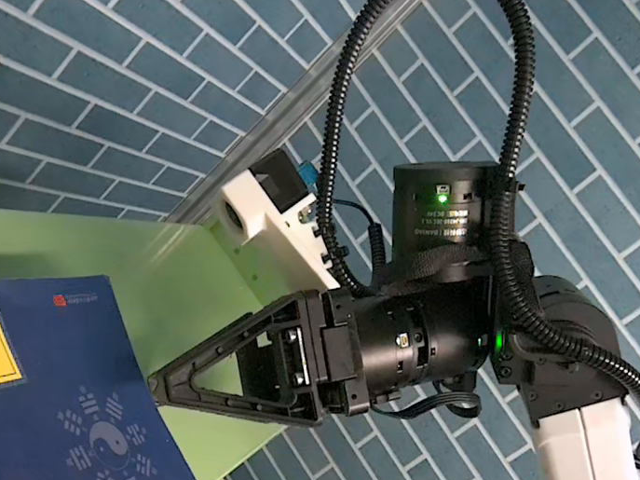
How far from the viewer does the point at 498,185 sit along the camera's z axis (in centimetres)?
33.6

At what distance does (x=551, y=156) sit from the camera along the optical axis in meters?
0.81

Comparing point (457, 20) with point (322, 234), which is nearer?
point (322, 234)

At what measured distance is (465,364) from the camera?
14.01 inches

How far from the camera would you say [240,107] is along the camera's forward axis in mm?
861

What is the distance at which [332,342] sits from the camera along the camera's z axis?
0.995 ft

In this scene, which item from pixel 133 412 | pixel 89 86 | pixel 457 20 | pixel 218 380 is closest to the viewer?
pixel 133 412

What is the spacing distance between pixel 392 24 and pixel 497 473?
0.57 meters

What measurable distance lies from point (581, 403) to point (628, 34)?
591 mm

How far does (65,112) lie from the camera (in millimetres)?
658

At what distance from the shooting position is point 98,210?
82.6 centimetres

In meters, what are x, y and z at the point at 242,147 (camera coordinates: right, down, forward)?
(-0.113, -0.112, 0.926)

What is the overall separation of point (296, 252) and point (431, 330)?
0.09 meters

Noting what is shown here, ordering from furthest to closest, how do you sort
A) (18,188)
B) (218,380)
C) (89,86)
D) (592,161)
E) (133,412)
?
(592,161) → (18,188) → (89,86) → (218,380) → (133,412)

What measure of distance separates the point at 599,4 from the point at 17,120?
0.66 meters

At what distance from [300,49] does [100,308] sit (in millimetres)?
590

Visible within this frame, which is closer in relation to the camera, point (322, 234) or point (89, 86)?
point (322, 234)

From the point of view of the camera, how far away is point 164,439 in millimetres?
309

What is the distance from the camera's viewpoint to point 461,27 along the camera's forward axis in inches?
33.96

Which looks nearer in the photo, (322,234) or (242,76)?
(322,234)

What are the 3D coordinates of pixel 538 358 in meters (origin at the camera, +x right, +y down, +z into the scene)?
(0.114, 0.061, 0.328)

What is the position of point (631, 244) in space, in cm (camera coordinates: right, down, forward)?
(36.9, 1.3, 77.1)

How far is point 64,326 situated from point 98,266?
0.401ft
